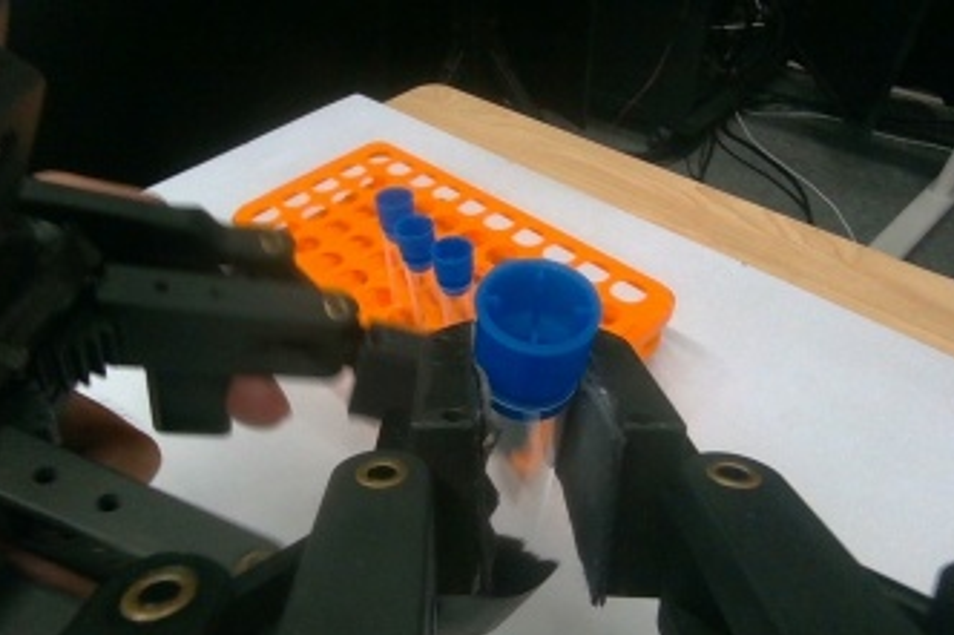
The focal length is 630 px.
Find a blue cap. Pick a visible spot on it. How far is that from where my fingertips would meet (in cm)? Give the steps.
Where the fingertips would meet: at (507, 380), depth ≈ 11.2 cm
Blue cap: at (538, 300), depth ≈ 7.4 cm
Ahead = object depth - fingertip depth = 7.4 - 11.2 = -3.8 cm
Right of the fingertips ≈ 0.1 cm
Down from the fingertips ≈ -1.2 cm
Distance = sqrt(ahead^2 + right^2 + down^2) = sqrt((-3.8)^2 + 0.1^2 + (-1.2)^2) = 4.0 cm
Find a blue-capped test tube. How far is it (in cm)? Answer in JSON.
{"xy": [452, 248], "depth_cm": 23.6}
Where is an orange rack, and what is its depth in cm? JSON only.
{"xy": [323, 205], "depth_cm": 38.5}
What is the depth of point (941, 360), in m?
0.33
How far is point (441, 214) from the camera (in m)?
0.37
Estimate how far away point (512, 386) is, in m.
0.07
